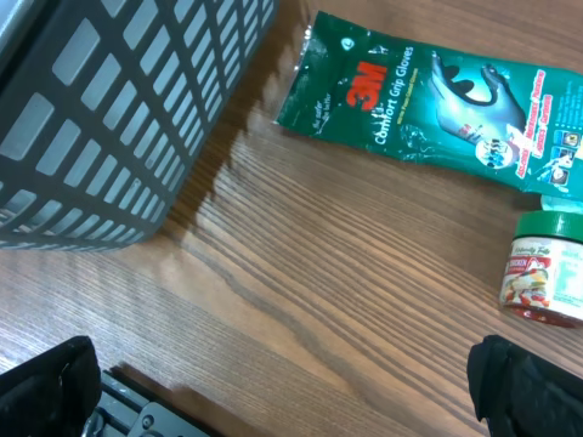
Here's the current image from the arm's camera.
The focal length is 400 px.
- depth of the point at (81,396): 3.5in.
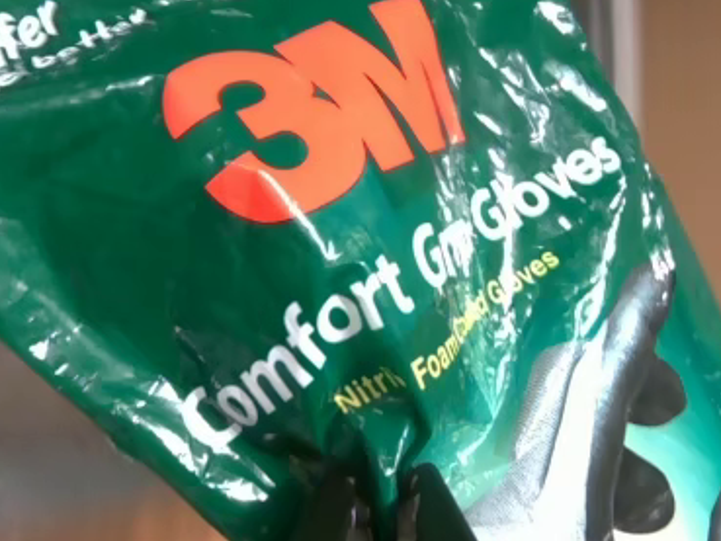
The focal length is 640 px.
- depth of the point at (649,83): 22.1in.
